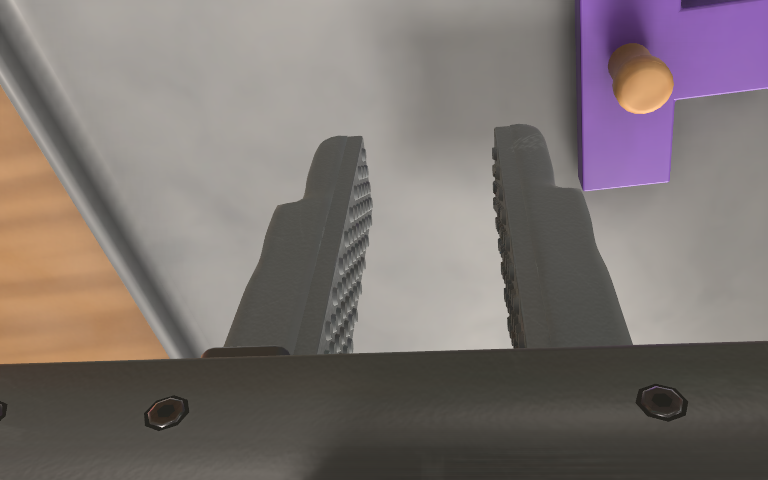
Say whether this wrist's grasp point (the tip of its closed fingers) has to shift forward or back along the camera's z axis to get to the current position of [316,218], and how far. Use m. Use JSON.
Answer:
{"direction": "back", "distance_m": 0.034}

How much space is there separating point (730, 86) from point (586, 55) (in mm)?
43

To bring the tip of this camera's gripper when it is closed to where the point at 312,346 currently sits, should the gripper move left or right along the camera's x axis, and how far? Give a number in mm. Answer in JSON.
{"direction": "left", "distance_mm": 21}

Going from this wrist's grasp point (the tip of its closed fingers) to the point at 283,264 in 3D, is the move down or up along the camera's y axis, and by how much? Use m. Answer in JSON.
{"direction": "down", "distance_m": 0.020}

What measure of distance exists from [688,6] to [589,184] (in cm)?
5.9

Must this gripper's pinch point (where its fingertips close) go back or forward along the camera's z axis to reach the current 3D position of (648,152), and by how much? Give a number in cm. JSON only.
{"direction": "forward", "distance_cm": 5.6}

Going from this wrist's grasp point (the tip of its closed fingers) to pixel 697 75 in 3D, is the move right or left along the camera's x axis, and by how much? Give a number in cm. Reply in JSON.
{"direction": "right", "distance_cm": 8.0}

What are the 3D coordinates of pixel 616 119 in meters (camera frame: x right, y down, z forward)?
(0.070, -0.036, 0.213)

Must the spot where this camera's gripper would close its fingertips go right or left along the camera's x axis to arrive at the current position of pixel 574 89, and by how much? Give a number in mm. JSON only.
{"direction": "right", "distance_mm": 48}

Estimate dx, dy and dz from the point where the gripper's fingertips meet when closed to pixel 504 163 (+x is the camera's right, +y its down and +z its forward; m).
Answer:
(0.013, 0.001, -0.022)

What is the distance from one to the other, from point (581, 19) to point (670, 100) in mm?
38

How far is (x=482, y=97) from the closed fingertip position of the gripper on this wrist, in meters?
0.070

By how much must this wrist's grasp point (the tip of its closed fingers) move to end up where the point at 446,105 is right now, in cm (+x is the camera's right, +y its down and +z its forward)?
(0.9, -2.7, 6.2)

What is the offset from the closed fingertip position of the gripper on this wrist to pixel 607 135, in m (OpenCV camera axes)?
(0.058, -0.016, 0.054)

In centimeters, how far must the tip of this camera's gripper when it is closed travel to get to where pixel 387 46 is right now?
6.9

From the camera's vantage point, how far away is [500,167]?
0.140 metres

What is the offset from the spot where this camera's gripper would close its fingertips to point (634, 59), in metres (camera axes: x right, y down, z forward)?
(0.056, -0.032, 0.024)

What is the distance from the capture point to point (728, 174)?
0.762 feet

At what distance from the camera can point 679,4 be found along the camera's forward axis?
0.635ft

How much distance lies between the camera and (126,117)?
9.24 inches
